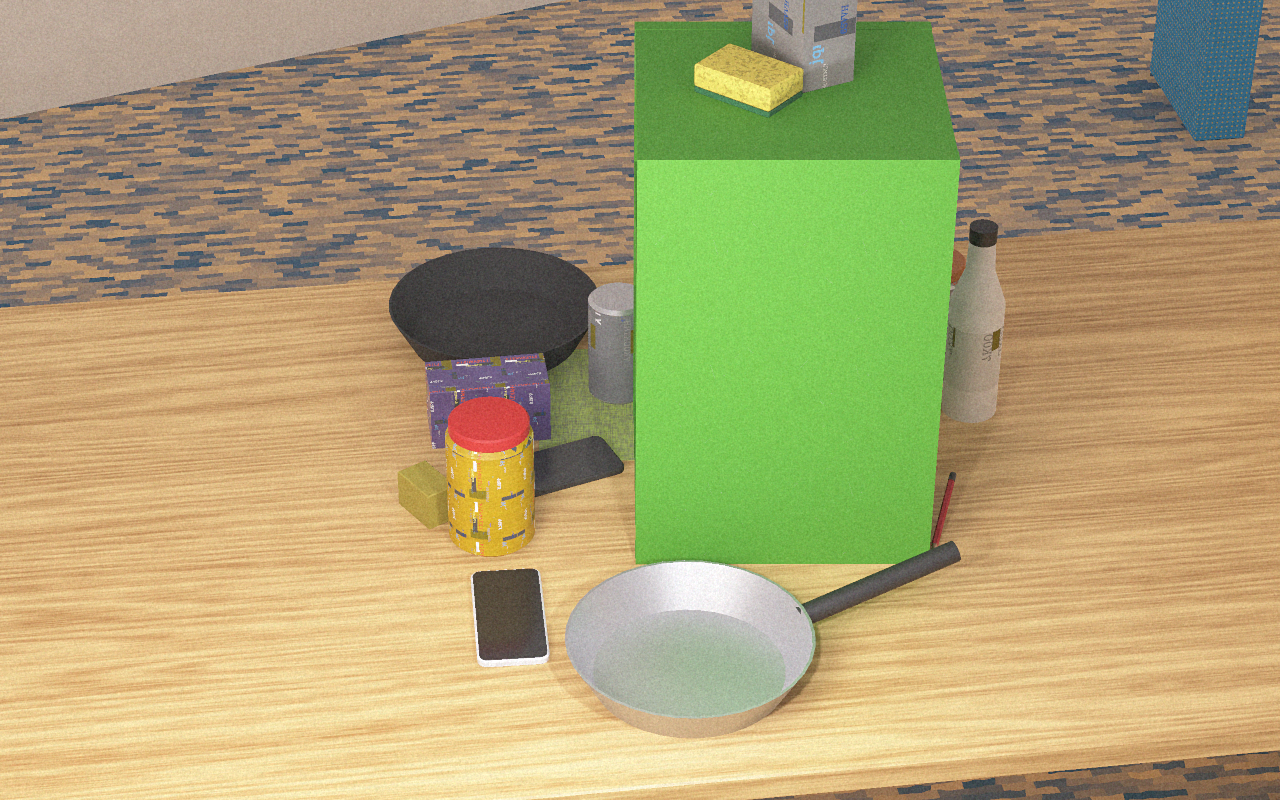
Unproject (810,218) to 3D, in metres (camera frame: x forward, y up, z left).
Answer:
(2.602, 0.170, -0.159)

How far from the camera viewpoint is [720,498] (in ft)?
9.13

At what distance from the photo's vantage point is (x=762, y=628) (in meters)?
2.73

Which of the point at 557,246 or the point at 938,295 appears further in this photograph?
the point at 557,246

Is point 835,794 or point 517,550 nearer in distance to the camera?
point 517,550

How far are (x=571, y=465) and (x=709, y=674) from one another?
1.202 feet

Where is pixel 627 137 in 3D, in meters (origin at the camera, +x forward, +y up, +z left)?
(5.014, 0.473, 0.023)

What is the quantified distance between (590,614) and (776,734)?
228 millimetres

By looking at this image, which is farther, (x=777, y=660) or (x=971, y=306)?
(x=971, y=306)

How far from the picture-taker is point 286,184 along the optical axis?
4.87 m

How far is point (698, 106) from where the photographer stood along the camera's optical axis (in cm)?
265.3

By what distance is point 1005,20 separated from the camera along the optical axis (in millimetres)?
5412

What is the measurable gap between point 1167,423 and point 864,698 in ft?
1.93

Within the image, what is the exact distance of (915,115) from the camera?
264.1 cm

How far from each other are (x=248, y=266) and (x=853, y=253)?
7.183 ft

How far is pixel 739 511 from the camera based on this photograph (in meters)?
2.79

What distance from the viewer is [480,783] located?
2.56 meters
